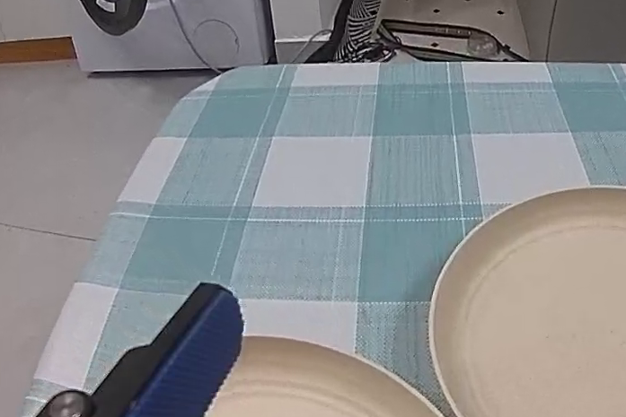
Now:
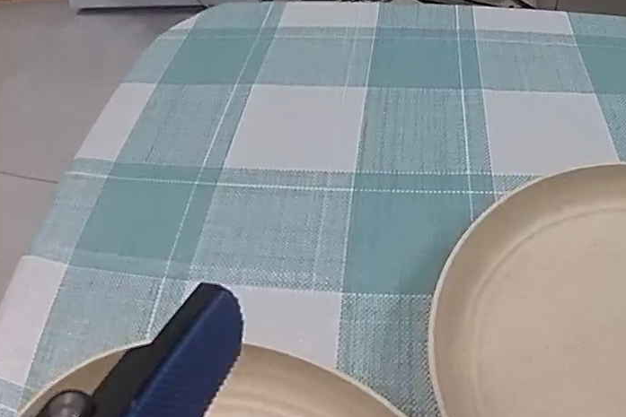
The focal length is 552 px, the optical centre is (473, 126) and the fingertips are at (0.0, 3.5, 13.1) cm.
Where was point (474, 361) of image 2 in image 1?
[468, 353]
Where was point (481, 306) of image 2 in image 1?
[473, 308]
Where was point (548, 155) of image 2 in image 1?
[528, 186]
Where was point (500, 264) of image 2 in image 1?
[488, 274]
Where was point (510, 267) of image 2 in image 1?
[496, 276]
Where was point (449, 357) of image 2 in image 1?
[447, 350]
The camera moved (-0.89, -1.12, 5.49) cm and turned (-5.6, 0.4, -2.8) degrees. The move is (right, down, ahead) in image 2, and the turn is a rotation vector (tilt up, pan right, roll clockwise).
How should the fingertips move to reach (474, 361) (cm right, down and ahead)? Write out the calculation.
Match in image 1: (468, 353)
Lens distortion: significant, but it mostly cancels in the depth
Corrected for the turn = (468, 353) rotated by (5.6, -0.4, 2.8) degrees = (455, 292)
Parallax in y = 292 - 361 = -69 px
Pixels from centre = 292 - 126 = 166 px
Depth = (focal length * move down - pixels from centre * move ahead) / parallax = (552 * (-1.12) - 166 * 5.49) / (-69) = (-618.24 - 911.34) / (-69) = -1529.58 / (-69) = 22.2 cm
Right of the camera ≈ 0.1 cm
Down from the camera ≈ 10.1 cm
Offset = (right, down, depth) - fingertips = (0.1, 10.1, 22.2) - (0.0, 3.5, 13.1) = (0.1, 6.6, 9.1) cm
Between the fingers? no
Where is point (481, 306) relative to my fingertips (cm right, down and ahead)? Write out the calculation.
Match in image 1: (473, 308)
Lens distortion: small
Corrected for the turn = (473, 308) rotated by (5.6, -0.4, 2.8) degrees = (462, 250)
Parallax in y = 250 - 306 = -56 px
Pixels from centre = 250 - 126 = 124 px
Depth = (focal length * move down - pixels from centre * move ahead) / parallax = (552 * (-1.12) - 124 * 5.49) / (-56) = (-618.24 - 680.76) / (-56) = -1299 / (-56) = 23.2 cm
Right of the camera ≈ 0.4 cm
Down from the camera ≈ 7.8 cm
Offset = (right, down, depth) - fingertips = (0.4, 7.8, 23.2) - (0.0, 3.5, 13.1) = (0.4, 4.3, 10.1) cm
Between the fingers? no
